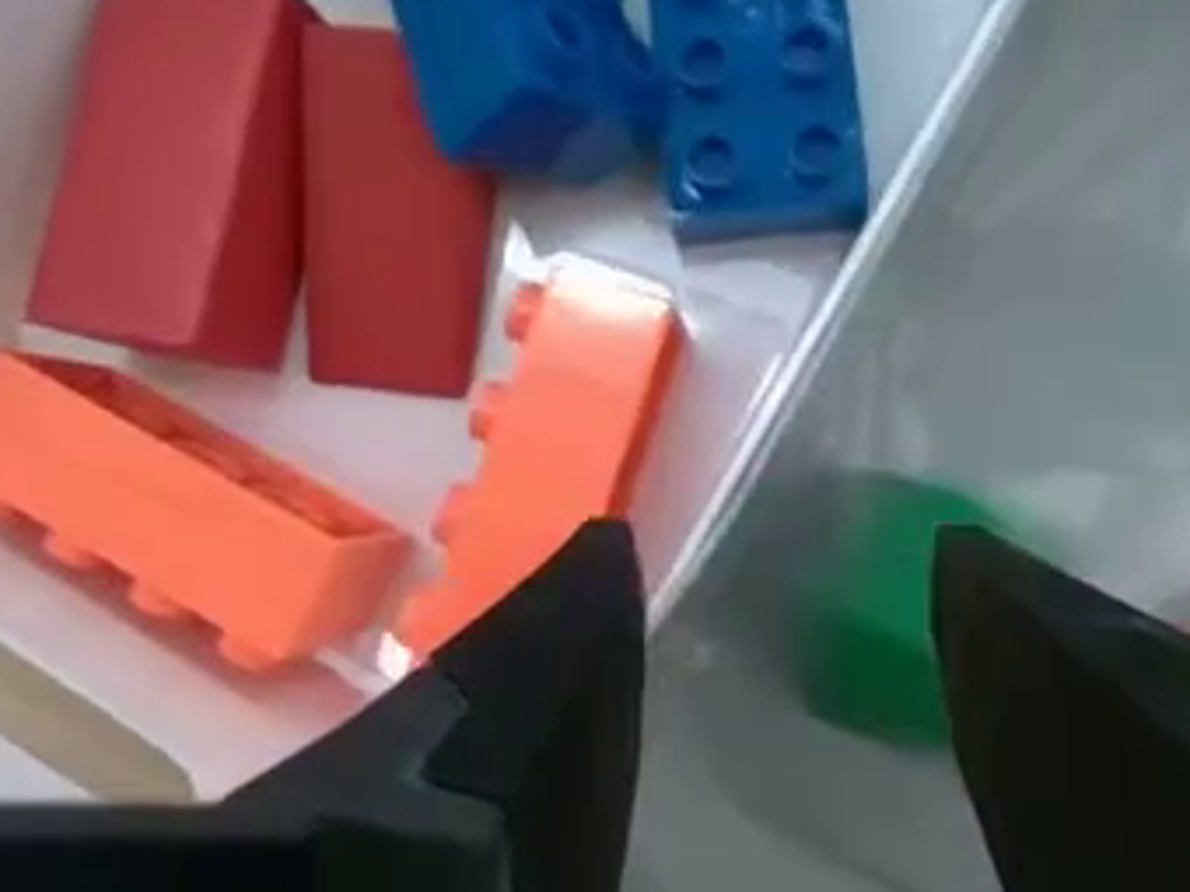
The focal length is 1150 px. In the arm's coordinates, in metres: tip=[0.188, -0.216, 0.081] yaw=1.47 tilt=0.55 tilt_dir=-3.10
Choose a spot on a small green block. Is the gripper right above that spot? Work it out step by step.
Small green block: pixel (883, 596)
Spot straight below the gripper: (799, 580)
Error right in the picture ~ 0.012 m
Error up in the picture ~ -0.003 m
Picture right, in the arm's axes = (cos(yaw), sin(yaw)) = (cos(1.47), sin(1.47)) = (0.101, 0.995)
Picture up, in the arm's axes = (-sin(yaw), cos(yaw)) = (-0.995, 0.101)
Move = error right * picture right + error up * picture up = 0.012 * (0.101, 0.995) + (-0.003) * (-0.995, 0.101) = (0.004, 0.012) m
Goal = tip + move = (0.188, -0.216) + (0.004, 0.012) = (0.192, -0.204) m
Length of the move = sqrt(0.004**2 + 0.012**2) = 0.013 m
Lined up (within 0.02 m)? 0.013 < 0.02, so yes
